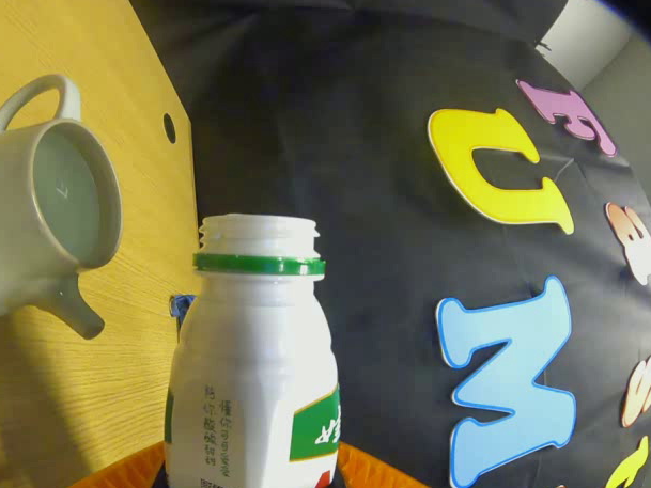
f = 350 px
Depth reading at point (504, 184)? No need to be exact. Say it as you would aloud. Fifty-eight centimetres.
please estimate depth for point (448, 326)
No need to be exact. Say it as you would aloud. Forty-seven centimetres.
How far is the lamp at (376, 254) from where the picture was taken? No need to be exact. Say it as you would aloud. No lamp in this image.
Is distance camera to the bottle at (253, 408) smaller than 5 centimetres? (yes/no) No.
